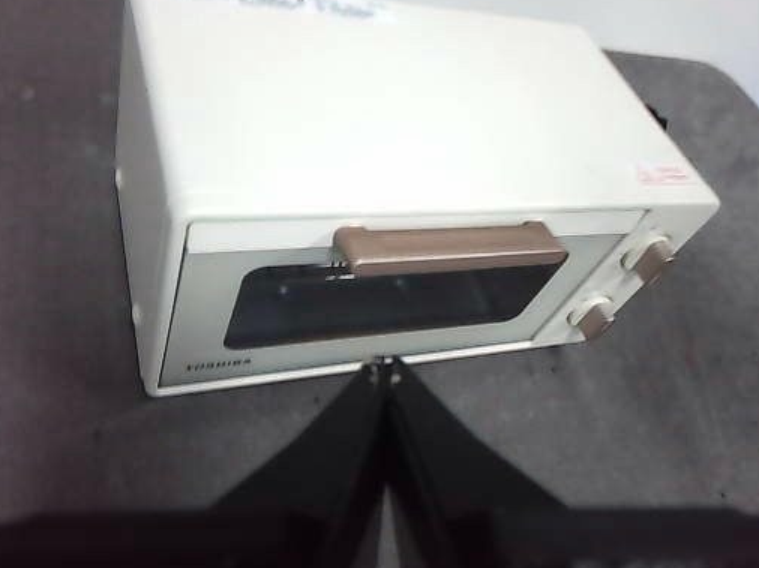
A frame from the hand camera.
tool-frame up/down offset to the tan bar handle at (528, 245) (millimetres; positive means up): -64
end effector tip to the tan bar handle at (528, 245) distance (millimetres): 271
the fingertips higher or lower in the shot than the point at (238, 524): higher
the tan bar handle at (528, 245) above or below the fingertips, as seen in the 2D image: above
